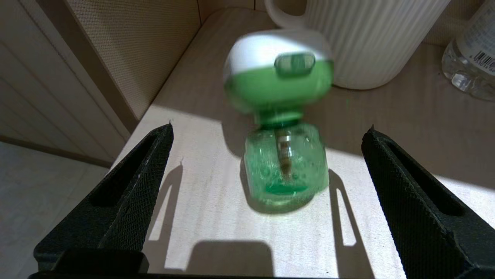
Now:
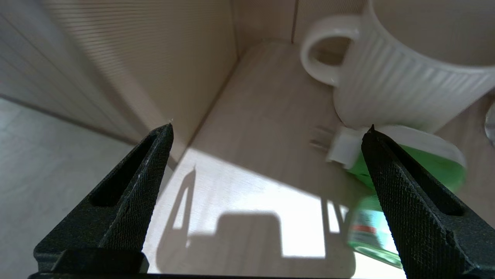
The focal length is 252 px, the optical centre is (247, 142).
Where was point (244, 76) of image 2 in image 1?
[208, 39]
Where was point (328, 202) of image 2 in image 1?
hidden
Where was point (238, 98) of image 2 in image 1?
[203, 59]
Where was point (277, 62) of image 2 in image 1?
[241, 27]
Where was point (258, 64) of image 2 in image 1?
[222, 29]
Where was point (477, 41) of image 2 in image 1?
out of view
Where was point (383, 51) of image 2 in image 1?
out of view
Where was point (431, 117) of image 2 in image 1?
[396, 45]
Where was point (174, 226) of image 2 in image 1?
hidden
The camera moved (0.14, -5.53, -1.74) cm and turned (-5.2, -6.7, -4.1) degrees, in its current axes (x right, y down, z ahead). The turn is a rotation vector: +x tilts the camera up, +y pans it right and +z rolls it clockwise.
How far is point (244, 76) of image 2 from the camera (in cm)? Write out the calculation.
Match in image 1: (208, 39)
Lens distortion: small
Corrected for the turn = (208, 39) rotated by (5.2, 6.7, 4.1) degrees = (245, 11)
Parallax in y = 11 − 76 = -65 px
Pixels from centre = 11 − 142 = -131 px
Depth = (focal length × move down − pixels from centre × move ahead) / parallax = (252 × (-5.53) − (-131) × (-1.74)) / (-65) = (-1393.56 − 227.94) / (-65) = -1621.5 / (-65) = 24.9 cm
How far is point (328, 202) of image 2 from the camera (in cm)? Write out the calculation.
Match in image 1: hidden, so can't triangulate
Depth by eye ≈ 19.3 cm
